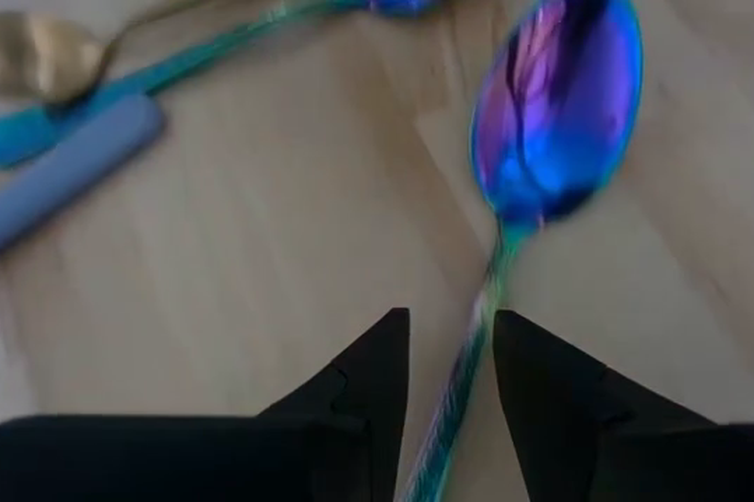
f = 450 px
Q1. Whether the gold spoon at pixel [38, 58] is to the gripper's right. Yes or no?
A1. No

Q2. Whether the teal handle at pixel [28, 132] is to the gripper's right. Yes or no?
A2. No

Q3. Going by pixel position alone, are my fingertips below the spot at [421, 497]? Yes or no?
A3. No

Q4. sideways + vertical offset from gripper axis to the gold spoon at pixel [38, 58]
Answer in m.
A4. 0.136 m left and 0.066 m up

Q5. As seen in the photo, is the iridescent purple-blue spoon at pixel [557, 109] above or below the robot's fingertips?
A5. Above

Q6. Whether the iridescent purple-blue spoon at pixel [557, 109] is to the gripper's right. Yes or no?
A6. Yes

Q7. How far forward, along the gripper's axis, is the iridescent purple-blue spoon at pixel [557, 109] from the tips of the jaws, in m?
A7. 0.024 m

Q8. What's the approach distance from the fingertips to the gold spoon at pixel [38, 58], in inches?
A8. 2.5 in

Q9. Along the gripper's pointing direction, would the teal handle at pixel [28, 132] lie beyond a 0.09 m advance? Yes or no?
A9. No

